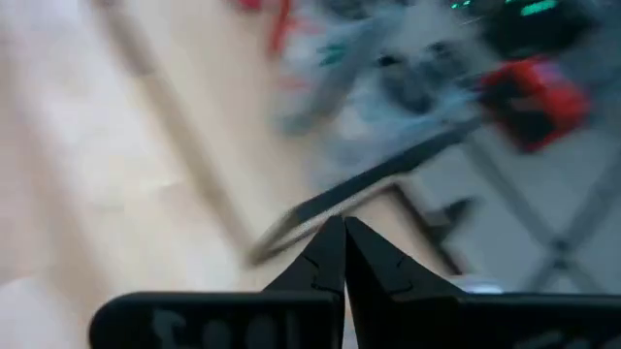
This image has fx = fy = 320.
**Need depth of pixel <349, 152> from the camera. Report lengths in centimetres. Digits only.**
36.9

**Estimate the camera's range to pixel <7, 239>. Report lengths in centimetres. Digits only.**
27.2

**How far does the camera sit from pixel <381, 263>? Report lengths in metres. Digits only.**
0.071

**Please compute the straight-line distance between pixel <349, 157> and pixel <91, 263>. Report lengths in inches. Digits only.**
10.9

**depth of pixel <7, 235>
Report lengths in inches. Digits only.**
10.8

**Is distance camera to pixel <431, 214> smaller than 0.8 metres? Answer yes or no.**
Yes.

